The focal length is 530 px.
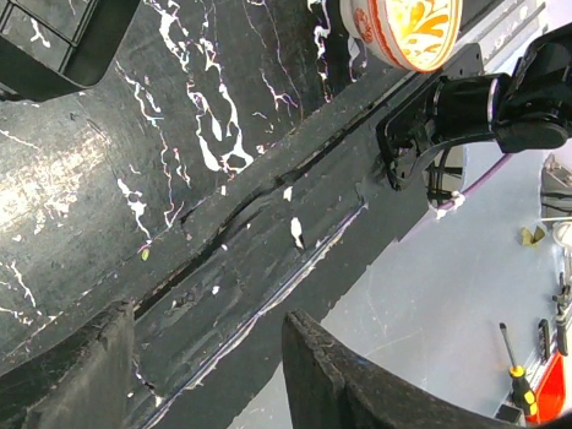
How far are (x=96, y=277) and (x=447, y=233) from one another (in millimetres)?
427

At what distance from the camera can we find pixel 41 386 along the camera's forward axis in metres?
0.08

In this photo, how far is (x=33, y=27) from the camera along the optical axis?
25.7 cm

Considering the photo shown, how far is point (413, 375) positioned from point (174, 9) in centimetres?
44.6

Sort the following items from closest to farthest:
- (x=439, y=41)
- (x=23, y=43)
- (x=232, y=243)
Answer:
(x=23, y=43) < (x=232, y=243) < (x=439, y=41)

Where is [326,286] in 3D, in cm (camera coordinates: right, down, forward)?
(3.3, 6.1, 45.5)

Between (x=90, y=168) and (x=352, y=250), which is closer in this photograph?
(x=90, y=168)

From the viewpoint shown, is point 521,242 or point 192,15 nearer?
point 192,15

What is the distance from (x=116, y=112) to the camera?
296 millimetres

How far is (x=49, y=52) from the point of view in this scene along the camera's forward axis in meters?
0.26

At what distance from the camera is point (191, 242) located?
1.141ft

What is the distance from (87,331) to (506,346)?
2.516ft

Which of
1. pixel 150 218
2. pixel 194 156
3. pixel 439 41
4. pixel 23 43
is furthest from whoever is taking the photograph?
pixel 439 41

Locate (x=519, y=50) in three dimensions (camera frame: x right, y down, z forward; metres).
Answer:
(0.284, -0.200, 0.708)

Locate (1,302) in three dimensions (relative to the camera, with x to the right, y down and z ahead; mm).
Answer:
(-146, 45, 253)

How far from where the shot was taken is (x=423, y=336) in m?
0.59

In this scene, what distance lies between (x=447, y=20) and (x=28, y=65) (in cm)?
36.5

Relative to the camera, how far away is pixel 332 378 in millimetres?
91

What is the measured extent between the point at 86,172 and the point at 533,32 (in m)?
0.65

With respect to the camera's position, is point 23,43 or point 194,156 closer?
point 23,43

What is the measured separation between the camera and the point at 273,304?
0.41 meters

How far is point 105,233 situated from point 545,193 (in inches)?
27.89

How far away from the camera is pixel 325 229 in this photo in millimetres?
451
